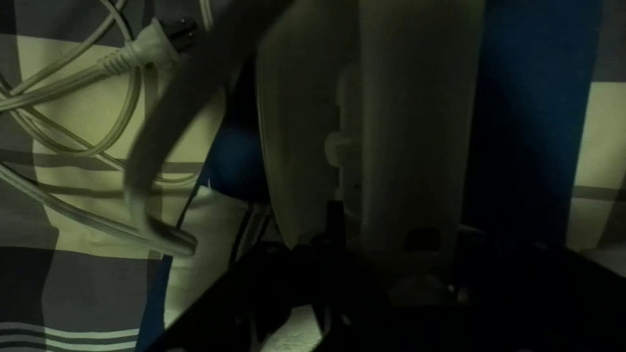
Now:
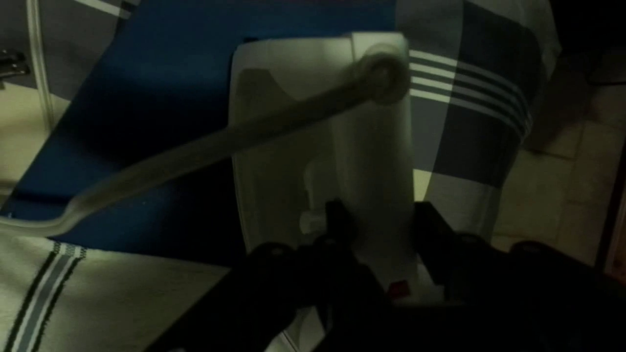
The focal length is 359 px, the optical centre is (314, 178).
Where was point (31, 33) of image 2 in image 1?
out of view
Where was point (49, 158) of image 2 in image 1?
[231, 121]
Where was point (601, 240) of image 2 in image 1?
out of view
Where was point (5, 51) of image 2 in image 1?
[176, 16]
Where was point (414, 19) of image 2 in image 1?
out of view
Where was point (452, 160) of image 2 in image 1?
out of view
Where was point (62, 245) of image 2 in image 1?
[255, 205]
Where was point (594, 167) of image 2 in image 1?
out of view
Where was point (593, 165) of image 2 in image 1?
out of view
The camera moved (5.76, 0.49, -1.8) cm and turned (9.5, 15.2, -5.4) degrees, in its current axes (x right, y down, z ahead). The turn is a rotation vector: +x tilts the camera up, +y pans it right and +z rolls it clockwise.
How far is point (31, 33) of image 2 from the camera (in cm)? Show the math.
In image 1: out of view, so can't triangulate
Depth ≈ 22.2 cm
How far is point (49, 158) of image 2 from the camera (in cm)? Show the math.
In image 1: (231, 121)
Lens distortion: small
With the camera's turn undone = (231, 121) rotated by (-9.5, -15.2, 5.4) degrees = (127, 166)
Shift in x = 127 - 49 = 78 px
Pixels from centre = 127 - 314 = -187 px
Depth = (focal length · move right - pixels from centre · move ahead) / shift = (359 · 5.76 - (-187) · (-1.8)) / 78 = (2067.84 - 336.6) / 78 = 1731.24 / 78 = 22.2 cm
